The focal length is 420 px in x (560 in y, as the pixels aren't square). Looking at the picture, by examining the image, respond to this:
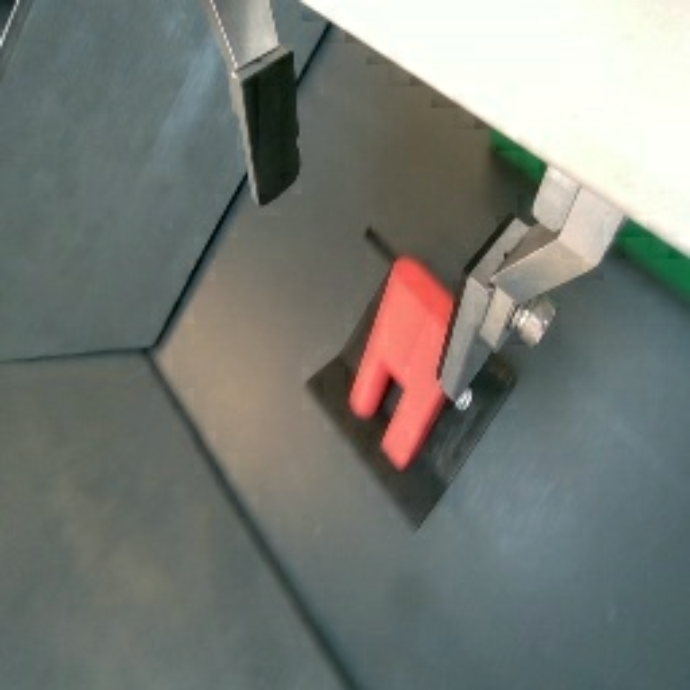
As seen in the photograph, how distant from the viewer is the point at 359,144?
0.380 meters

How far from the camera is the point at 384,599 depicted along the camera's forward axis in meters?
0.338

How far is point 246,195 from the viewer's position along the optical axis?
425 millimetres

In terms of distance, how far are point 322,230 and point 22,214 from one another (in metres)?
0.285

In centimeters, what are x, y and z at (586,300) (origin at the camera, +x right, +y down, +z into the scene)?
(17.8, -2.4, 29.8)

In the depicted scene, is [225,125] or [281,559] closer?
[281,559]

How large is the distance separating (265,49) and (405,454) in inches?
8.90

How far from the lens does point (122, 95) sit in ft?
1.251

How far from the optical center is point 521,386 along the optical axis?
311 millimetres

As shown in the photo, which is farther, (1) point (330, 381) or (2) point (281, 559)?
(2) point (281, 559)

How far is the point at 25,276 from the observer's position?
411 mm

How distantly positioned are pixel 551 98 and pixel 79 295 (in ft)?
1.534

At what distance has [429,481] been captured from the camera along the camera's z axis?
0.317m

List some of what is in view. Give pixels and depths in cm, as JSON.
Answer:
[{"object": "red peg", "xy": [408, 338], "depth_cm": 27.4}]

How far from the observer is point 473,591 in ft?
1.027

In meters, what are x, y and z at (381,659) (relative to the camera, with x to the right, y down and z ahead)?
(0.036, 0.189, 0.335)

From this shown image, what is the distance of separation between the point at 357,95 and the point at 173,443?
11.99 inches

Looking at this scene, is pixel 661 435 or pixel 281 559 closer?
pixel 661 435
